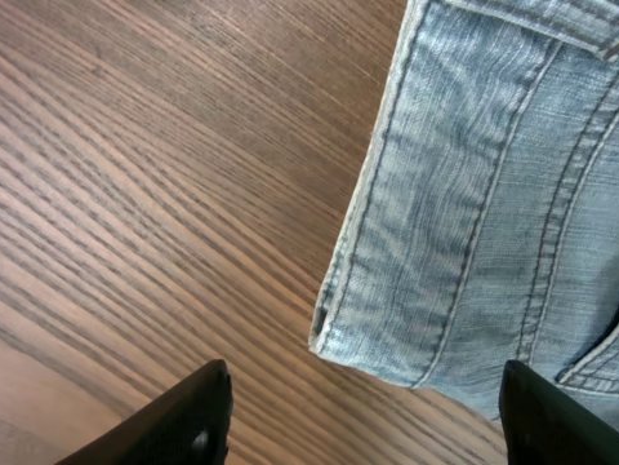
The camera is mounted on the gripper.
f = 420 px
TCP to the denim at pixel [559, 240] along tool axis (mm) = 78
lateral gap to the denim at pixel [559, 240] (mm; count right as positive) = 76
